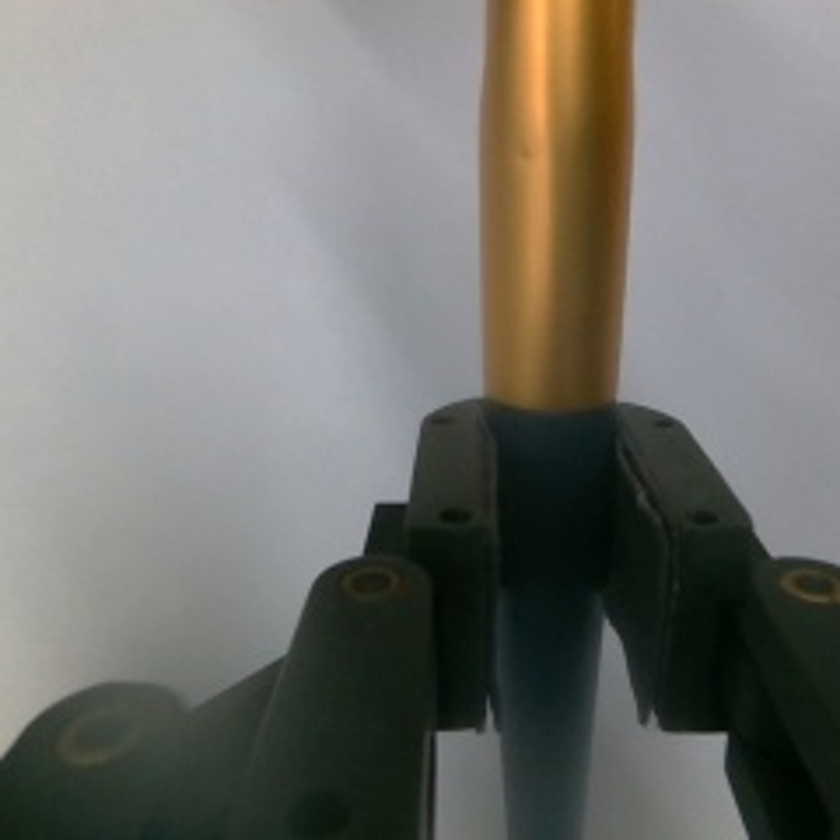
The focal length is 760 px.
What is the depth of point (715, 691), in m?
0.077
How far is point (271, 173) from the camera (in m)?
0.182
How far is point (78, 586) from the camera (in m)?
0.160
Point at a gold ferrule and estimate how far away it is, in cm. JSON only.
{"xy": [558, 50], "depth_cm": 6.7}
